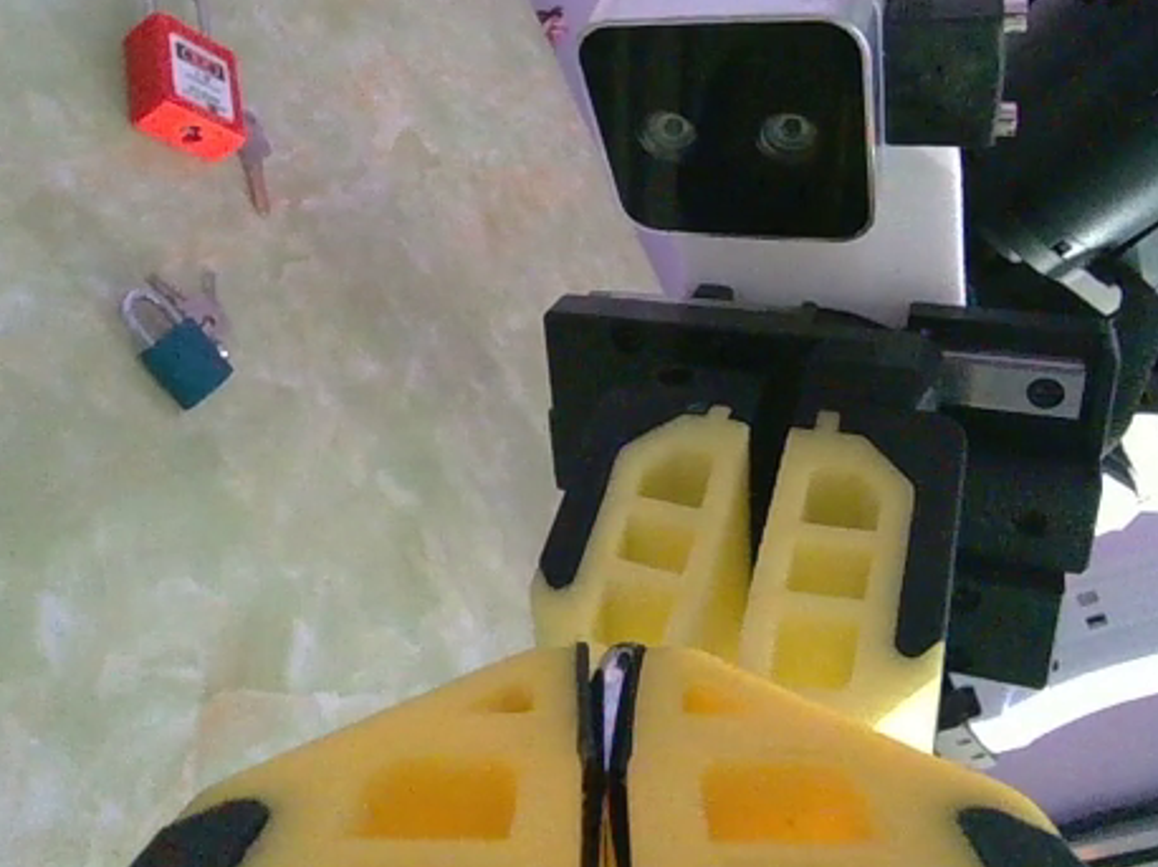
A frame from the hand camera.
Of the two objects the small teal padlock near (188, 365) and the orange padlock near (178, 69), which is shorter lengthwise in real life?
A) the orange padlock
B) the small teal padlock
B) the small teal padlock
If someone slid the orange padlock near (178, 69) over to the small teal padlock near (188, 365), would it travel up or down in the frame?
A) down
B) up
A) down
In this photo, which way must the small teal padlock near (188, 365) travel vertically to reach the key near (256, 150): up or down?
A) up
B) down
A) up
